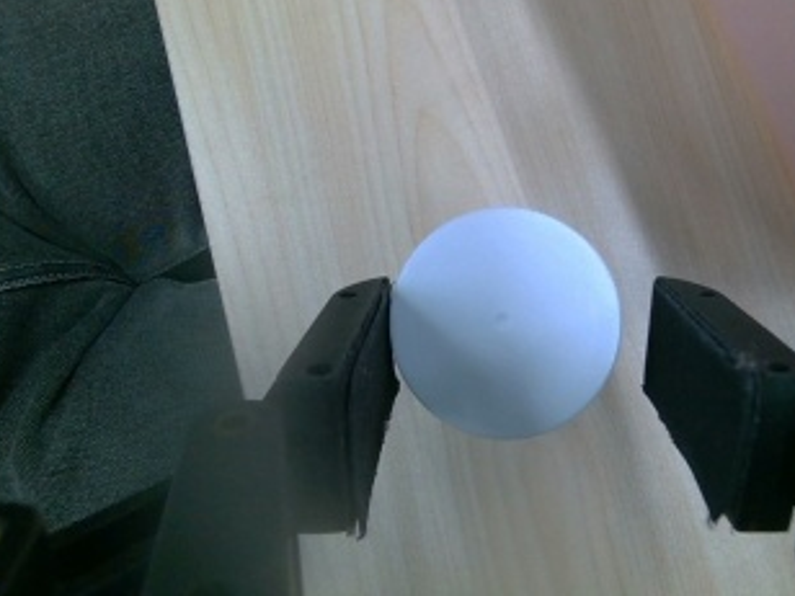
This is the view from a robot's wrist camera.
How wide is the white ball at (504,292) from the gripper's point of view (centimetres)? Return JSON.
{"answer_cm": 3.6}
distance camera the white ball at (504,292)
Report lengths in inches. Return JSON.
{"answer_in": 3.5}
